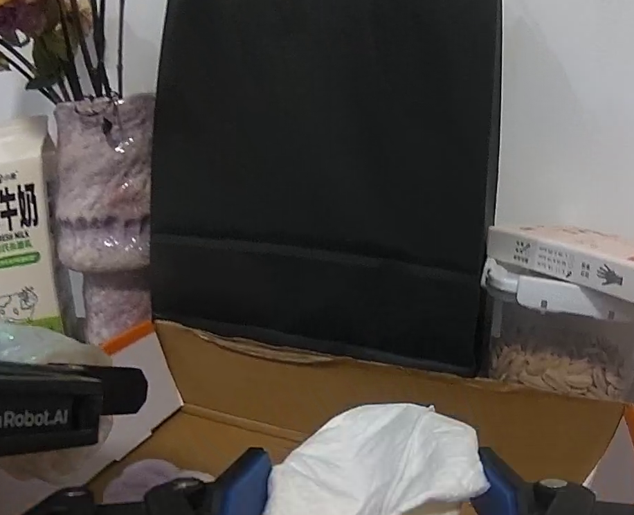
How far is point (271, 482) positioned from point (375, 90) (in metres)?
0.252

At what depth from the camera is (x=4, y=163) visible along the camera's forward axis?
0.394m

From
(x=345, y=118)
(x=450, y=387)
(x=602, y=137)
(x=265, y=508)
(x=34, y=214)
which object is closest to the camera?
(x=265, y=508)

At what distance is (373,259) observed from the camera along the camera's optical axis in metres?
0.323

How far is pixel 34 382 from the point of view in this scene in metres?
0.114

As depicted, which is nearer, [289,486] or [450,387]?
[289,486]

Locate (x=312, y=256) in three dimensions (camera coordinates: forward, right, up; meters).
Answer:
(0.341, -0.003, 0.001)

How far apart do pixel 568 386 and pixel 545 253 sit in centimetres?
8.8

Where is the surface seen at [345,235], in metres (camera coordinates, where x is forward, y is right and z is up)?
(0.330, 0.018, 0.014)

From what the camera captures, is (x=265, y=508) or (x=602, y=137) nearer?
(x=265, y=508)

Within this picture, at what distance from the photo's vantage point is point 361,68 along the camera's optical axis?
0.305 metres

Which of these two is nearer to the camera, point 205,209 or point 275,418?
point 275,418

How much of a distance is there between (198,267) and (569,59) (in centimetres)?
32.8

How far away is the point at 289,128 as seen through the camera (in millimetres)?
334

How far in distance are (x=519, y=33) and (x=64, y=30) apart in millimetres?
360

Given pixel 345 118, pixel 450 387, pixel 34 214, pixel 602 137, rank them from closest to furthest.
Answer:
pixel 450 387
pixel 345 118
pixel 602 137
pixel 34 214

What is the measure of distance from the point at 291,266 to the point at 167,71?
0.179 metres

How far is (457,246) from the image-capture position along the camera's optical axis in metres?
0.297

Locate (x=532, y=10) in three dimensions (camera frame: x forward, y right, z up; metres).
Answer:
(0.351, 0.162, 0.204)

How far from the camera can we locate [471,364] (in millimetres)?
309

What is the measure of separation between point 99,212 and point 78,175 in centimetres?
3.8

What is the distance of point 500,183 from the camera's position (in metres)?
0.392

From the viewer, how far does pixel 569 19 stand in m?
0.341
